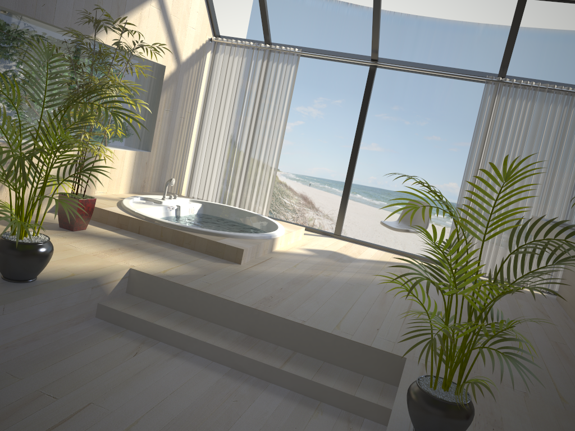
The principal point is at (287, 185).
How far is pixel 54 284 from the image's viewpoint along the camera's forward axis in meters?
2.76

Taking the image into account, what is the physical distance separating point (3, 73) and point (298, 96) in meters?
12.4

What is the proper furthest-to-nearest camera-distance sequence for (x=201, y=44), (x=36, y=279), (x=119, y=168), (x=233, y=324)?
(x=201, y=44) > (x=119, y=168) > (x=233, y=324) > (x=36, y=279)

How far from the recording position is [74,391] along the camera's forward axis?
88.7 inches

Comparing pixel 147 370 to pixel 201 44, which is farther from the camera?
pixel 201 44

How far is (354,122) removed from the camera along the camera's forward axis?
1582 cm

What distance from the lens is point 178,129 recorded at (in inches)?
236

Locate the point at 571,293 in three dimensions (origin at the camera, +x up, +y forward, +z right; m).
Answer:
(-0.97, 4.49, 2.56)

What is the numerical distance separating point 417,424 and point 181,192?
16.2 feet

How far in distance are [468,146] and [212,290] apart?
1339 centimetres

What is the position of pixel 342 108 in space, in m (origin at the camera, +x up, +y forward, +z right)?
(2.47, 15.81, 1.74)

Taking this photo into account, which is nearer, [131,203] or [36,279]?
[36,279]

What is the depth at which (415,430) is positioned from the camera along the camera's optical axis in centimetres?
194

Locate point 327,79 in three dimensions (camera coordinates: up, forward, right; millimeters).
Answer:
(3343, 15709, 1251)

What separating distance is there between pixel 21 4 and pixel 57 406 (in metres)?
2.91

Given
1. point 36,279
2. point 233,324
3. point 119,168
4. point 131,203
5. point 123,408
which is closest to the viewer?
point 123,408

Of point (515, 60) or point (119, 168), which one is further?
point (515, 60)

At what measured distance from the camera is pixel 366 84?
5744 mm

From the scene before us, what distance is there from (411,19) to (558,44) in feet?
13.7

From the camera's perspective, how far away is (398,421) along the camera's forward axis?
2.04 meters

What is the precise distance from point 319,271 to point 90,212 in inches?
76.3

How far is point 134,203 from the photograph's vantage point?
4866 millimetres

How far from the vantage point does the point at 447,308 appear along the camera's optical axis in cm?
198
